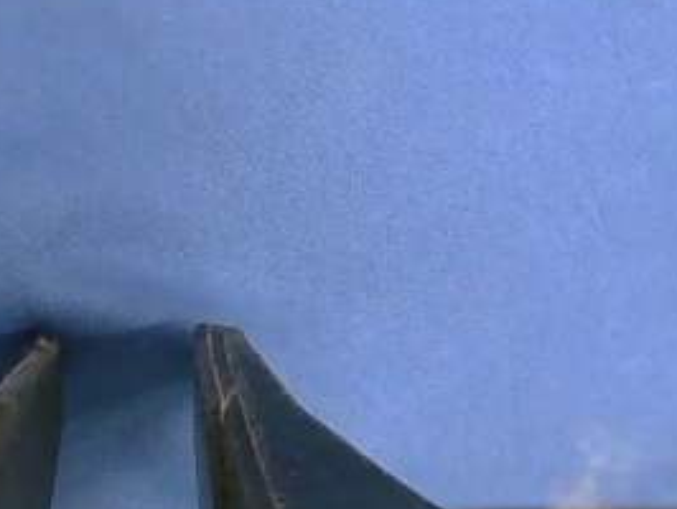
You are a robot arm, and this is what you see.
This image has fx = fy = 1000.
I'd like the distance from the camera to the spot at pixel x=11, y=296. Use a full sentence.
From the viewpoint of this photo, the spot at pixel x=11, y=296 is 139 mm away.
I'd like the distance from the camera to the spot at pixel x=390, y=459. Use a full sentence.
From the viewpoint of this photo, the spot at pixel x=390, y=459 is 183 mm away.
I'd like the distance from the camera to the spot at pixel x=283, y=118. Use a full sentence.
From the viewpoint of this photo, the spot at pixel x=283, y=118 is 157 mm away.
